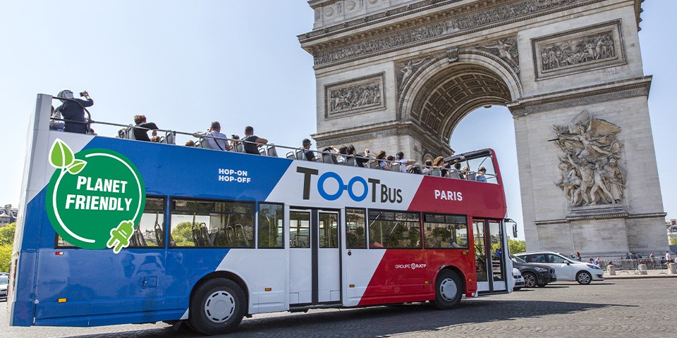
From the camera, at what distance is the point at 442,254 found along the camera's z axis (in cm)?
1139

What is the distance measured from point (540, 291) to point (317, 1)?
22.7 meters

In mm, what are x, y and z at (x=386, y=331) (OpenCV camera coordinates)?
(737, 2478, 8027)

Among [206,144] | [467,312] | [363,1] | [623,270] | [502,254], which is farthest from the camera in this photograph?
[363,1]

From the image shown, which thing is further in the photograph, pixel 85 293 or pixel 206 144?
pixel 206 144

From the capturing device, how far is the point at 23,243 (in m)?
6.81

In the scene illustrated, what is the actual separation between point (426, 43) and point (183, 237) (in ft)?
77.5

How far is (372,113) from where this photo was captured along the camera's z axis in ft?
98.5

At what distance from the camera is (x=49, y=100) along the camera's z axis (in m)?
7.41

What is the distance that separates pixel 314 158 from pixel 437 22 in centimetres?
2128

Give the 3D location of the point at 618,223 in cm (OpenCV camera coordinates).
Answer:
(1205, 235, 2252)

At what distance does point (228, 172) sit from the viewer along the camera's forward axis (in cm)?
869

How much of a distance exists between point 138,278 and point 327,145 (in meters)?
23.3

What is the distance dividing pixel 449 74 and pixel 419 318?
22.4 m

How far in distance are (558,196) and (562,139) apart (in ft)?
8.61

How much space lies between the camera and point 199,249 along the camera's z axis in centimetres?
820

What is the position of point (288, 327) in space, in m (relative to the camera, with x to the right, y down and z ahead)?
(-0.87, 2.73, 9.10)

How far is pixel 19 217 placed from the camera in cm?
741

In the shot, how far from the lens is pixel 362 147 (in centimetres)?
2973

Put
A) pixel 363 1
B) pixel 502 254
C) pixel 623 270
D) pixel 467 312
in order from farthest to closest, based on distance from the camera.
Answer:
pixel 363 1, pixel 623 270, pixel 502 254, pixel 467 312

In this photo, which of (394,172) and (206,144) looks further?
(394,172)

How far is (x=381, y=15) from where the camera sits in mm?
29849

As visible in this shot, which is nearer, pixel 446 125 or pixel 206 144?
pixel 206 144
